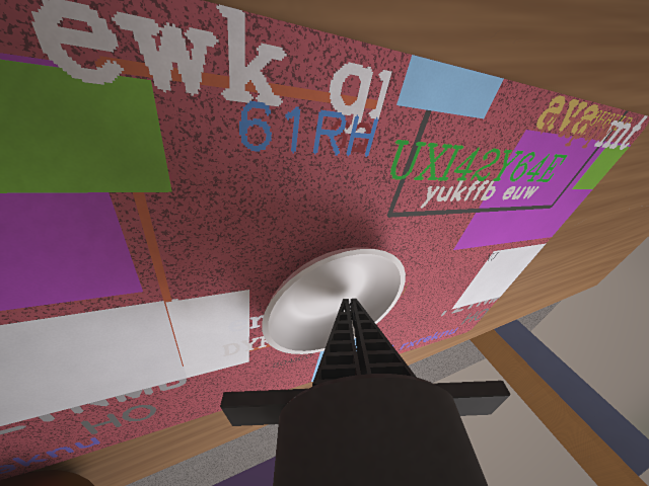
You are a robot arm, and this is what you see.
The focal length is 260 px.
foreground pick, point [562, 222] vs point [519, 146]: Point [519, 146]
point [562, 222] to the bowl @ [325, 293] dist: 0.214 m
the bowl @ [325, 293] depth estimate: 0.146 m
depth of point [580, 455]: 1.088 m
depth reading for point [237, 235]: 0.106 m
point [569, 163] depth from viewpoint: 0.164 m
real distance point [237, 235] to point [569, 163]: 0.206 m
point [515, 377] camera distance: 1.300 m
